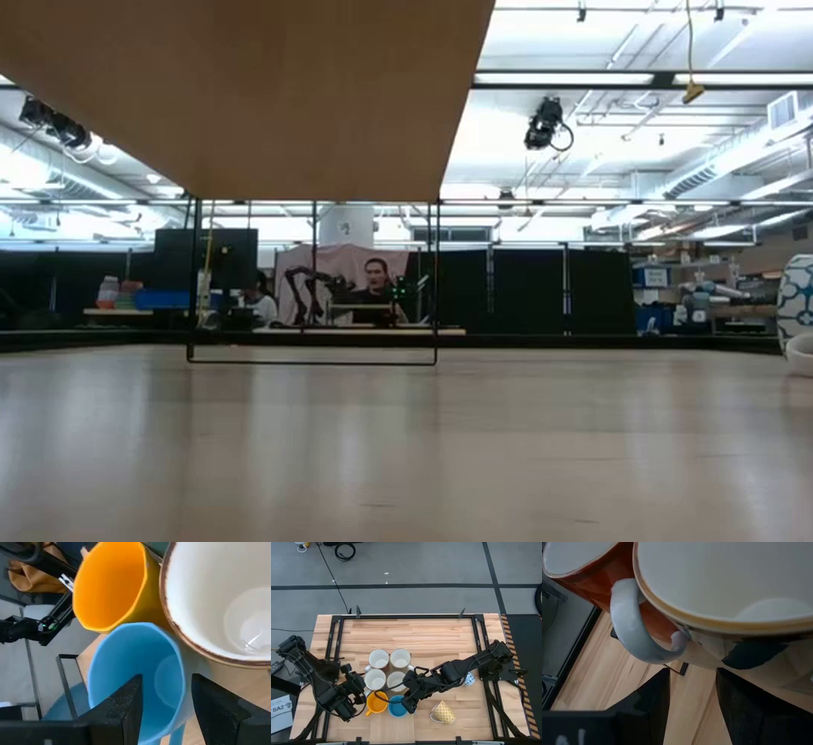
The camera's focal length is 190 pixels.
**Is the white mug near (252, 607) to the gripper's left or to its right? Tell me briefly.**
Hmm, right.

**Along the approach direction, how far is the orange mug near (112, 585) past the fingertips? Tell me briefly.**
Roughly 4.8 inches ahead of the tips.

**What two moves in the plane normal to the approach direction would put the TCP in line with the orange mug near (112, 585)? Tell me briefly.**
Go 2.2 inches to the left and 1.8 inches up.

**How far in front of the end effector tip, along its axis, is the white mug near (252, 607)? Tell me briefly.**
Around 3.1 inches forward.

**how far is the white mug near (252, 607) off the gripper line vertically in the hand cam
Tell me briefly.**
Roughly 1.2 inches up.

